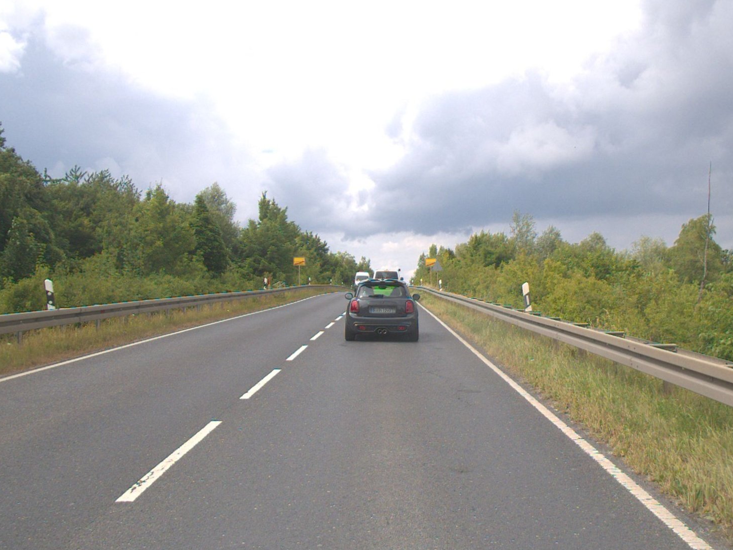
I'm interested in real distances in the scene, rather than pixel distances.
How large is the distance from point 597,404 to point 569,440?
120cm

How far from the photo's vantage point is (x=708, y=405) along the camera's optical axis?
8052mm

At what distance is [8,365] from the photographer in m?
12.5

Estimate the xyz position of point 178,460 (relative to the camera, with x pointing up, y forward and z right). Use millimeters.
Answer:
(-1460, 6769, -1555)

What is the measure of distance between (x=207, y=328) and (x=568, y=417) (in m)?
15.6

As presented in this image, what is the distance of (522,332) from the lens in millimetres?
16896

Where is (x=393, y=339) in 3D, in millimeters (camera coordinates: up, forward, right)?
(-1466, 19272, 636)

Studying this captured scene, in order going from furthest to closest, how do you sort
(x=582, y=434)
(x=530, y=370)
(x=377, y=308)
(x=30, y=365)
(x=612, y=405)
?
1. (x=377, y=308)
2. (x=30, y=365)
3. (x=530, y=370)
4. (x=612, y=405)
5. (x=582, y=434)

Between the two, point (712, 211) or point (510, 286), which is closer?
point (712, 211)

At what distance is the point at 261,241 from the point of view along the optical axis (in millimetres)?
73121

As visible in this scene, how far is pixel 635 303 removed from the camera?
17783 millimetres

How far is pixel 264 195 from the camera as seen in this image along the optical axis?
7987 centimetres

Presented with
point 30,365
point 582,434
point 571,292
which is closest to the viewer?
point 582,434

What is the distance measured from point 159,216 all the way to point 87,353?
23.8 m

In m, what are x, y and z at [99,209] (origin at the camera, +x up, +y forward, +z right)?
(5.62, 73.19, -23.85)

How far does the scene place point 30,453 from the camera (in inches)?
276

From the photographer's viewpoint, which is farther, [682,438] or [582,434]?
[582,434]

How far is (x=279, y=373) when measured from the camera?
12.6m

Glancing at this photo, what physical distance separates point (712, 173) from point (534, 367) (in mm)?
9850

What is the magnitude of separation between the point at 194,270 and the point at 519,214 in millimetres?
36324

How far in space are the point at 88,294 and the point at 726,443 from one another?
21.2 metres

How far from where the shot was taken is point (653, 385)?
29.8ft

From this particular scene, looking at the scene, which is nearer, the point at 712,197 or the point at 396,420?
the point at 396,420
